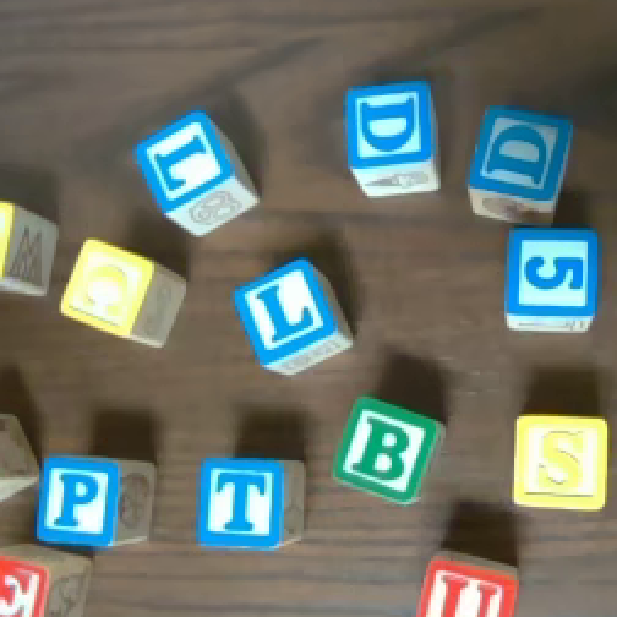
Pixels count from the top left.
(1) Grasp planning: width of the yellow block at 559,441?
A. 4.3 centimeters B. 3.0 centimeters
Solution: B
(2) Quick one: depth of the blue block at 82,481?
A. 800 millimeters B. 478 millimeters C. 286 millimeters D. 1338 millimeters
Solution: C
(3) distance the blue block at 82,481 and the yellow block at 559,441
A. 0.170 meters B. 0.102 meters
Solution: A
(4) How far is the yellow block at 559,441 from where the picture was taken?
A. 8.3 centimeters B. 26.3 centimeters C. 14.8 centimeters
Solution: B
